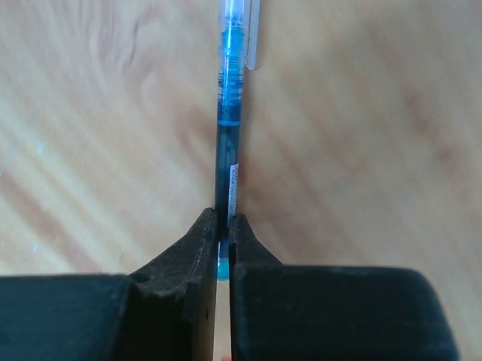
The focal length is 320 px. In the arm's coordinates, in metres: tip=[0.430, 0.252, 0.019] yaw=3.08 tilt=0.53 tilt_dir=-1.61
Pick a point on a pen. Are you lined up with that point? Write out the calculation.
Pen: at (244, 56)
Where the gripper would land: (225, 214)
Error right in the image ≈ 0.010 m
Error up in the image ≈ 0.070 m
Image right, in the arm's axes = (cos(yaw), sin(yaw)) = (cos(3.08), sin(3.08)) = (-0.998, 0.062)
Image up, in the arm's axes = (-sin(yaw), cos(yaw)) = (-0.062, -0.998)
Move = error right * image right + error up * image up = 0.010 * (-0.998, 0.062) + 0.070 * (-0.062, -0.998) = (-0.014, -0.069) m
Goal = tip + move = (0.430, 0.252) + (-0.014, -0.069) = (0.416, 0.183) m
Length of the move = sqrt((-0.014)^2 + (-0.069)^2) = 0.070 m
Lined up (within 0.02 m)? 0.070 >= 0.02, so no
